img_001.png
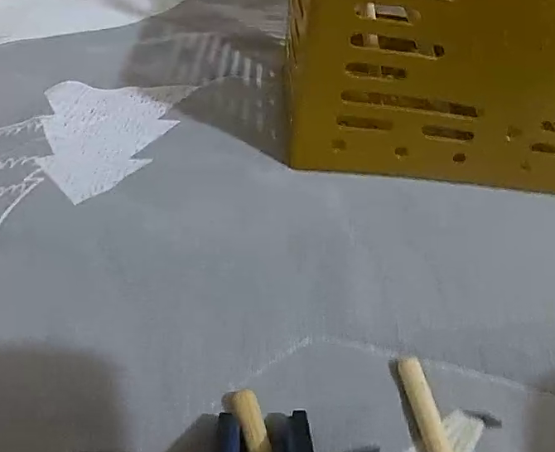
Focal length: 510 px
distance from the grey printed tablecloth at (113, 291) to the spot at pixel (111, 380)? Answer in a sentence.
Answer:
My estimate is 2.8 cm.
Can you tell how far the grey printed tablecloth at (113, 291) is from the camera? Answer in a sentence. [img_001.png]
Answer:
It's roughly 14.1 cm from the lens.
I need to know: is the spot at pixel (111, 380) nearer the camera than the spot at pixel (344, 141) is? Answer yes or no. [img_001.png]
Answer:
yes
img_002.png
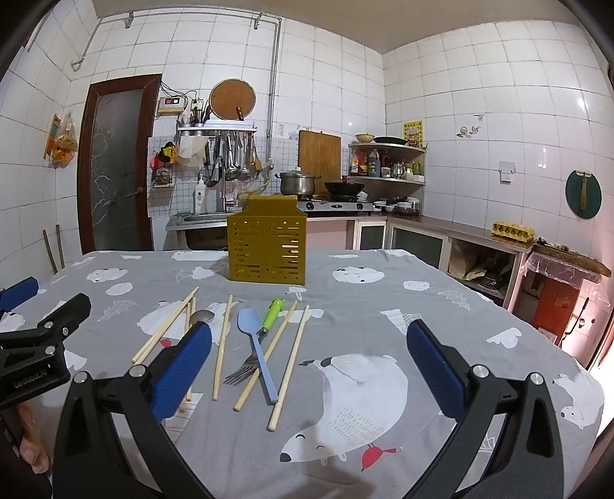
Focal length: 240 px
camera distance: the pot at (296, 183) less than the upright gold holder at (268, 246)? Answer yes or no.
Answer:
no
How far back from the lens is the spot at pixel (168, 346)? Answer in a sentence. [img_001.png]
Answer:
It's about 13.1 cm away.
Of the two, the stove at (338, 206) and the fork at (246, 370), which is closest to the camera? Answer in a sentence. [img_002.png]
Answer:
The fork is nearer.
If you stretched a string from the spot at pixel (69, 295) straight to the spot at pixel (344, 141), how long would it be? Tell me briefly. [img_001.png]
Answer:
Estimated: 10.3 cm.
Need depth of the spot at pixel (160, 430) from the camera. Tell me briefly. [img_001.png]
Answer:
About 11.6 cm.
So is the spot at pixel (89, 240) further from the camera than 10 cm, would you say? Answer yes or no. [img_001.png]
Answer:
yes
